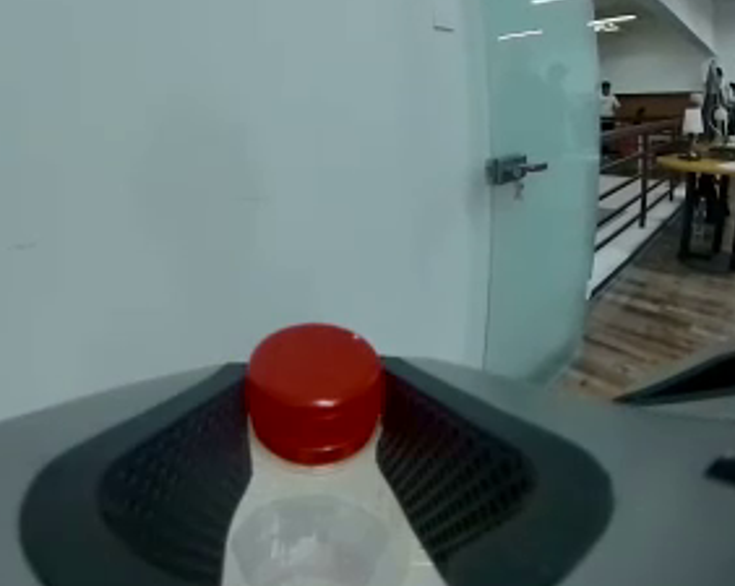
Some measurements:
Prompt: Which object has the greater depth, the surface at (642, 248) or the surface at (139, 243)?
Response: The surface at (642, 248)

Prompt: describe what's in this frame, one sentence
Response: A gripper holds a whitish bottle with a red cap in front of a pale wall, with a glass door and an office-like area with a railing and wood floor off to the right.

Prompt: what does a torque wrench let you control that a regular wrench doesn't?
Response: how tight the fastener gets

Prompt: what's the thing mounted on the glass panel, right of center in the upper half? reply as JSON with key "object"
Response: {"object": "door handle"}

Prompt: Give the depth of the red cap located at (316, 394) relative to the camera.
Response: 9.5 centimetres

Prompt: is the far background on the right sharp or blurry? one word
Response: Blurry

Prompt: What depth would a depth sensor at the camera report for the surface at (551, 259)?
Response: 143.7 centimetres

